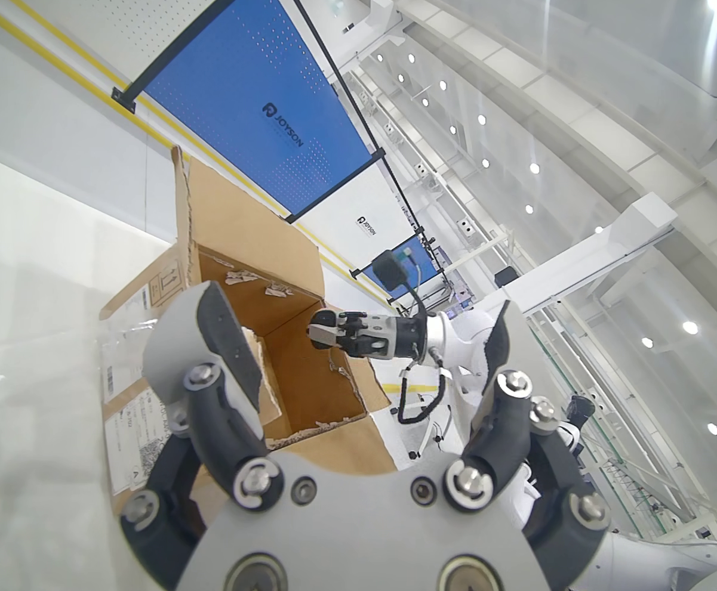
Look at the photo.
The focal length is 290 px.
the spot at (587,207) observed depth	23.4 ft
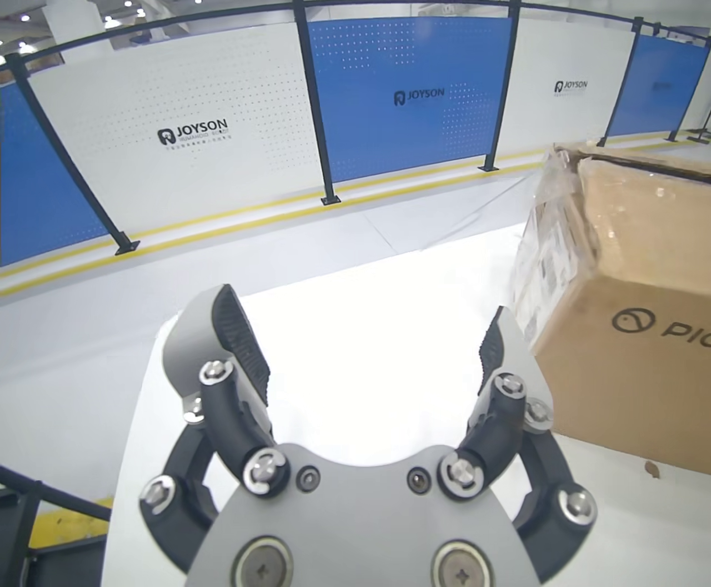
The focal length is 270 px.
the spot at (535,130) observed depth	7.4 ft
